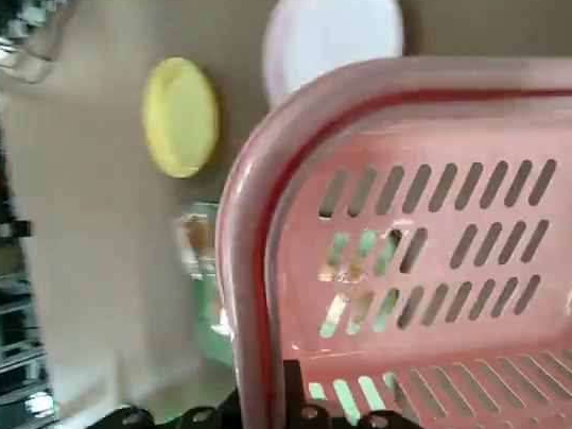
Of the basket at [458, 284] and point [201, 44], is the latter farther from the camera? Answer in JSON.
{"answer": true}
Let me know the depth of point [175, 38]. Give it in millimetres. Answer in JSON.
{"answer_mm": 657}
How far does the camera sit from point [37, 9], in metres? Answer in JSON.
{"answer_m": 1.006}
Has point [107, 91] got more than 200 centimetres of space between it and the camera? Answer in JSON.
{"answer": false}
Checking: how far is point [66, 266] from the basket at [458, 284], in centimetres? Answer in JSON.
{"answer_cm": 110.9}
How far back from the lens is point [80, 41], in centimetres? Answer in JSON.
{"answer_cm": 88.3}
